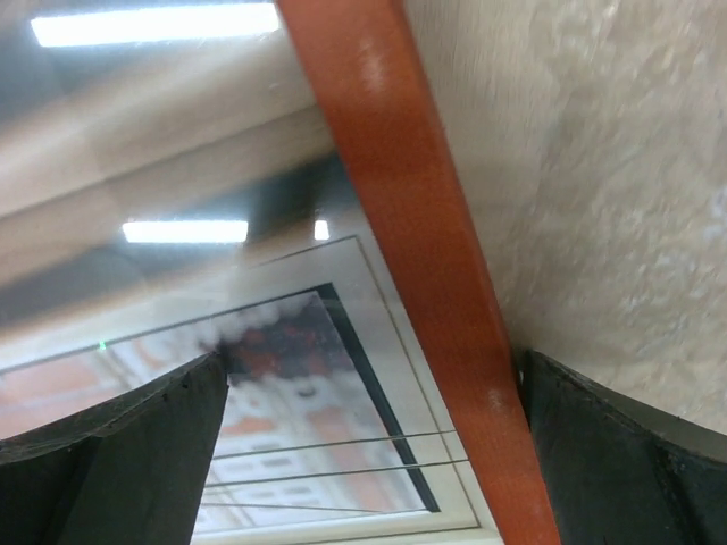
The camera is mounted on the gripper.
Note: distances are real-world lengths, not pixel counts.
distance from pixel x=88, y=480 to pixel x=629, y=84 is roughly 0.129 m
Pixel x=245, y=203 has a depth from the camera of 0.131 m.
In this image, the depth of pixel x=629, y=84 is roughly 0.105 m.
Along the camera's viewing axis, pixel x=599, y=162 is 0.115 m out.
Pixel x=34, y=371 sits 0.174 m from the camera.
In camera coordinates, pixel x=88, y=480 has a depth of 0.079 m.
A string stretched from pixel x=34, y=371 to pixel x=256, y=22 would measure 0.144 m.
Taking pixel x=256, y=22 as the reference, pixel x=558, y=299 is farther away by 0.027 m.
